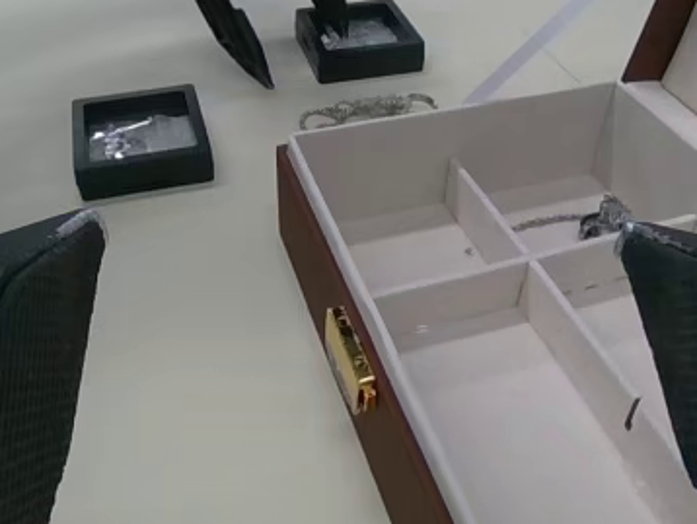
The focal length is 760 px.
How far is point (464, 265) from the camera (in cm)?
33.4
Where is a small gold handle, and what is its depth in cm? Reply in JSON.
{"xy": [357, 382], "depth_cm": 23.8}
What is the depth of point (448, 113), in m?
0.340
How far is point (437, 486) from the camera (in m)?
0.202
